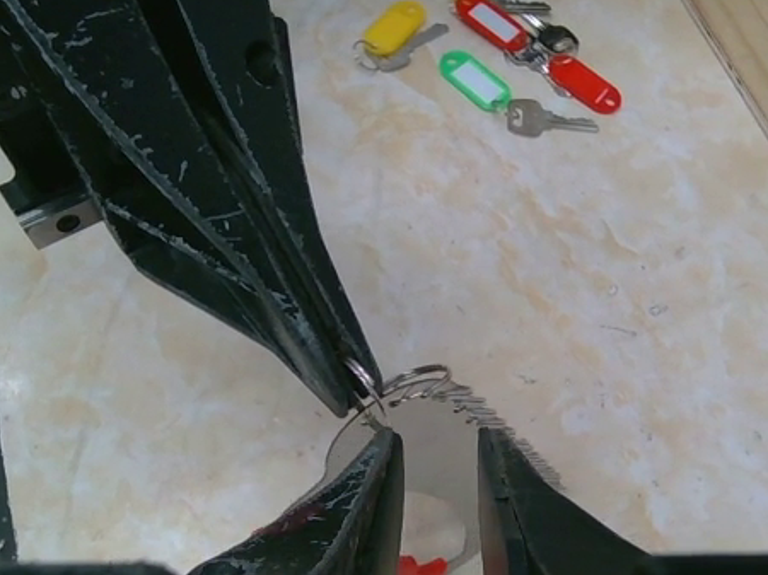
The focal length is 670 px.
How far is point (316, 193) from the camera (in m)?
0.345
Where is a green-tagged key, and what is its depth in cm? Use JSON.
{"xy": [458, 65], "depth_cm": 38.4}
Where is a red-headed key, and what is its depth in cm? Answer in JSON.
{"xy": [482, 14], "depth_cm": 39.3}
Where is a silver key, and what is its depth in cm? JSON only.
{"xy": [526, 116], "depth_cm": 37.8}
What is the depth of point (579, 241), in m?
0.353
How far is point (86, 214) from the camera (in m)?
0.179
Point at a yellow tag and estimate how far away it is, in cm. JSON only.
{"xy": [405, 14], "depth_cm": 39.0}
